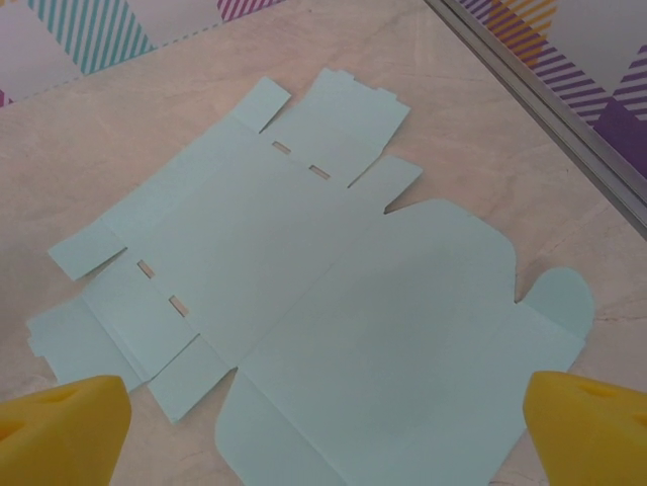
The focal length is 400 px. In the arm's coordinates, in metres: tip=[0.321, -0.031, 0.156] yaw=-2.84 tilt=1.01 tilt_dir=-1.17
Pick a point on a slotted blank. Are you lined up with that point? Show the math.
Slotted blank: pixel (304, 274)
Going straight down, the gripper lands at: (366, 445)
Gap right in the picture ≈ -0.035 m
Gap up in the picture ≈ 0.106 m
Picture right, in the arm's axes = (cos(yaw), sin(yaw)) = (cos(-2.84), sin(-2.84)) = (-0.955, -0.297)
Picture up, in the arm's axes = (-sin(yaw), cos(yaw)) = (0.297, -0.955)
Move = gap right · picture right + gap up · picture up = -0.035 · (-0.955, -0.297) + 0.106 · (0.297, -0.955) = (0.065, -0.091) m
Goal = tip + move = (0.321, -0.031) + (0.065, -0.091) = (0.386, -0.122) m
Length of the move = √(0.065² + (-0.091)²) = 0.112 m
Lined up (within 0.02 m)? 0.112 ≥ 0.02, so no
